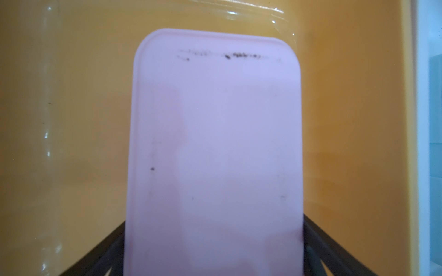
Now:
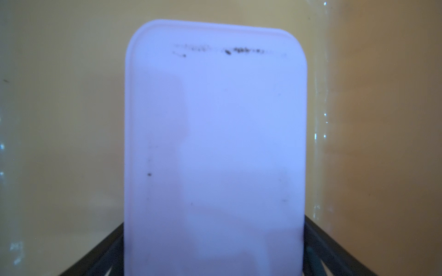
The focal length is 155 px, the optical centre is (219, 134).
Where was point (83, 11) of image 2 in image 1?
[109, 51]
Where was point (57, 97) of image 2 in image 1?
[89, 115]
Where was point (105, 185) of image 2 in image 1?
[124, 182]
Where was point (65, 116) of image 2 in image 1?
[95, 129]
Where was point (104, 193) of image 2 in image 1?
[123, 188]
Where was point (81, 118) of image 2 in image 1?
[107, 129]
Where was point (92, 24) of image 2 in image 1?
[115, 60]
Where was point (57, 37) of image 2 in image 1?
[90, 70]
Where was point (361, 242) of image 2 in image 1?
[331, 224]
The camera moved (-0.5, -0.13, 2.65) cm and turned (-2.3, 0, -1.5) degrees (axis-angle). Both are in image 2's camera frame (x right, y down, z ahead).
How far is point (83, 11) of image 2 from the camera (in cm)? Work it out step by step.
Same point in image 1: (109, 51)
Lens distortion: small, but non-square pixels can throw off triangulation
Depth ≈ 8.3 cm
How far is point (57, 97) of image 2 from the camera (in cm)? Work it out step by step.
Same point in image 1: (89, 115)
Lens distortion: small
Corrected for the turn = (89, 115) rotated by (2.3, 0, 1.5) degrees = (89, 105)
Parallax in x = 89 − 57 = 32 px
Pixels from centre = 89 − 219 = -130 px
Depth = (focal length × move right − pixels from centre × move ahead) / parallax = (155 × (-0.5) − (-130) × 2.65) / 32 = (-77.5 − (-344.5)) / 32 = 267 / 32 = 8.3 cm
